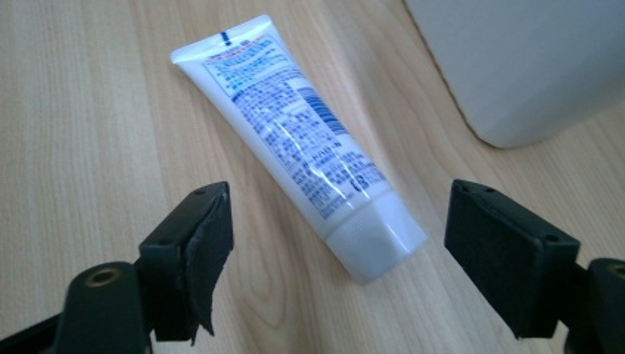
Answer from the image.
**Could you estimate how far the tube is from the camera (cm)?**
14.1 cm

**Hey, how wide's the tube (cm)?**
3.9 cm

